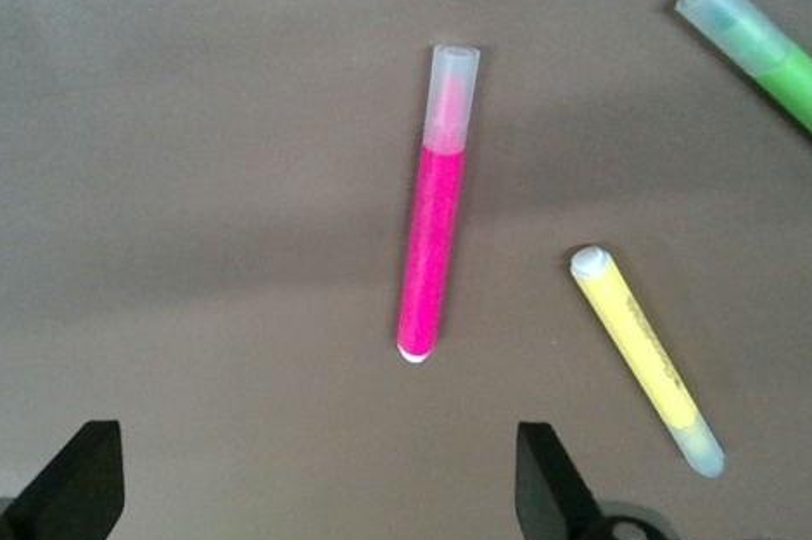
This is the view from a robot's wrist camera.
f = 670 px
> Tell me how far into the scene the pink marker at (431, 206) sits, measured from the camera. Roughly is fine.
Approximately 25cm.
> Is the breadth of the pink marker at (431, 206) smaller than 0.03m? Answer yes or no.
yes
